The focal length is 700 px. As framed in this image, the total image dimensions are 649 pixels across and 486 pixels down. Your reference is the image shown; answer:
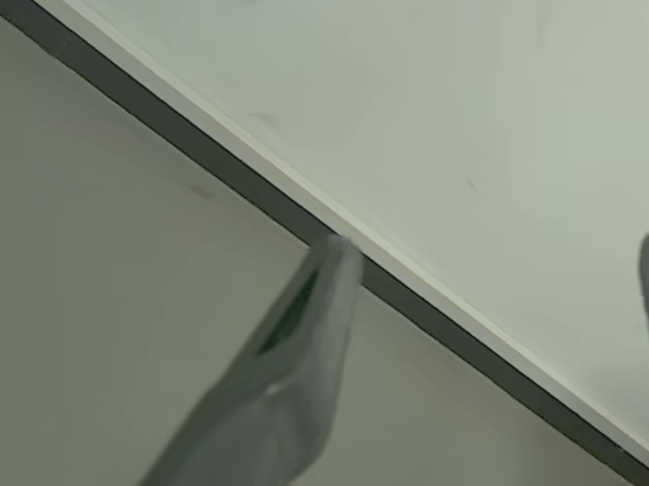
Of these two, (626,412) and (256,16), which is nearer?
(256,16)

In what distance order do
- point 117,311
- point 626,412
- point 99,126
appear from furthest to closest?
point 626,412
point 99,126
point 117,311

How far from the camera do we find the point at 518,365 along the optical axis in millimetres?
842

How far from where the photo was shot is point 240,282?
0.746 meters

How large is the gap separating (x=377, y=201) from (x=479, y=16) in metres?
0.242

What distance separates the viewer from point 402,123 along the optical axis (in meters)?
0.700

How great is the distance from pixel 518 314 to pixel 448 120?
27.0 cm

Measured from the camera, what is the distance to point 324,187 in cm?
77.8

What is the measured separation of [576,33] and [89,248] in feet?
1.563

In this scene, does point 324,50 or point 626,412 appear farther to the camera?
point 626,412

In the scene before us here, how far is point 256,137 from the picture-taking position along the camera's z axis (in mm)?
762

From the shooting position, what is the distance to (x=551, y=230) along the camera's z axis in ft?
2.381

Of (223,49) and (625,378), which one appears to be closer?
(223,49)

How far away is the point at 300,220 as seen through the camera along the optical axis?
807 mm

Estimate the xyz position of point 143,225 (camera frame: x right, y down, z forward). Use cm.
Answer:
(-16.8, -1.8, 71.7)

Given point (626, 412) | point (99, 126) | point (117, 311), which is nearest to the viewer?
point (117, 311)

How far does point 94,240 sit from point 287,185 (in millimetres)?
198

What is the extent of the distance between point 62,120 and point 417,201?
35.7 cm

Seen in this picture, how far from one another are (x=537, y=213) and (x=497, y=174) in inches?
2.50

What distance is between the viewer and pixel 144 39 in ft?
2.387

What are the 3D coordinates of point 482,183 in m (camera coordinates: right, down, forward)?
(0.166, -0.063, 0.715)

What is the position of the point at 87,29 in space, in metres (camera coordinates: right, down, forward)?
(-0.225, -0.209, 0.725)

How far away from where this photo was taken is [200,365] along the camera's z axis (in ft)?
2.190
